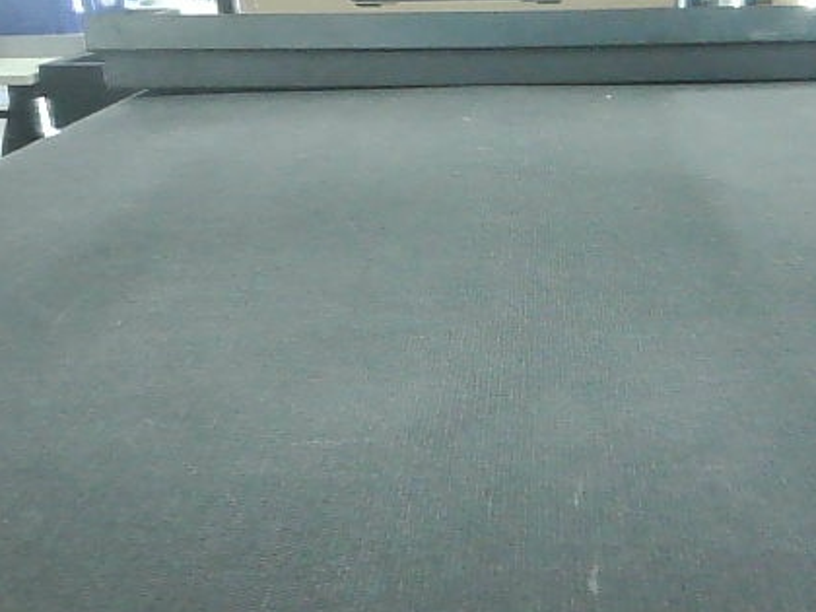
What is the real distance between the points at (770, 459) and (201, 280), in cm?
33.6
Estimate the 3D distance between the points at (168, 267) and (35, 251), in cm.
10.1
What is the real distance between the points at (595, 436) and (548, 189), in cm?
36.4
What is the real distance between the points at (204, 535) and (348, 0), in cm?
86.0
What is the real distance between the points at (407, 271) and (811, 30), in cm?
68.7
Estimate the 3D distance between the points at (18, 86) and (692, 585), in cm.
158.4
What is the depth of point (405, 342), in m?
0.449
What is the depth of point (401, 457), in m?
0.356
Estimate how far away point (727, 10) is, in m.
1.024
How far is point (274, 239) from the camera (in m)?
0.601
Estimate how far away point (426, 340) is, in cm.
45.4
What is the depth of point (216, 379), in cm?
41.9
